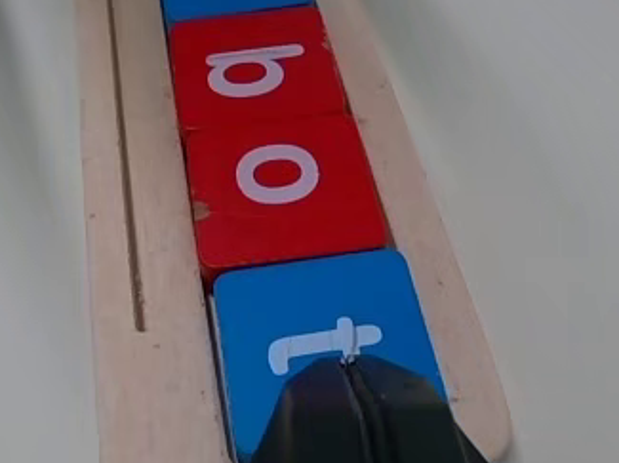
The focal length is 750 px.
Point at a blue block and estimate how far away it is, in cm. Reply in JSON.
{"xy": [322, 301], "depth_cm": 11.8}
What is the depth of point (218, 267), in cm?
12.2
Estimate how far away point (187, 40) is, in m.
0.149
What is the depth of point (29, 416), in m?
0.121
